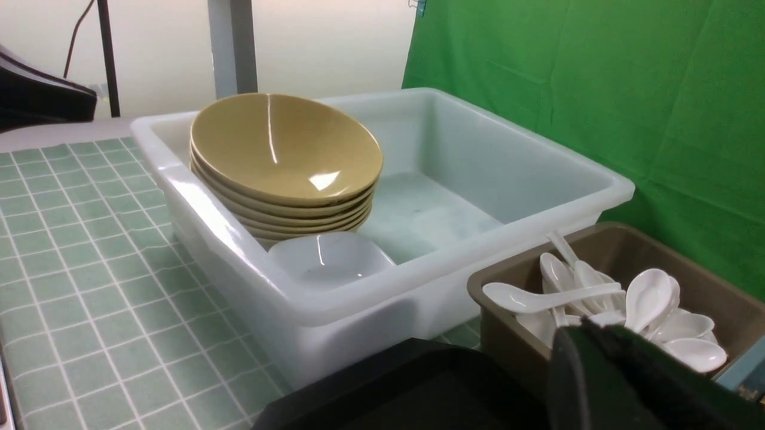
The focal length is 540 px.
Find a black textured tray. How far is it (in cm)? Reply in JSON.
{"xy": [426, 386], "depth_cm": 55.9}
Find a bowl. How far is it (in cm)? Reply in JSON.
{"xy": [290, 153], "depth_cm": 71.1}
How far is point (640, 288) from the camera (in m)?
0.602
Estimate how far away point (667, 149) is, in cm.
69.1
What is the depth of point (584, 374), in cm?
9.1
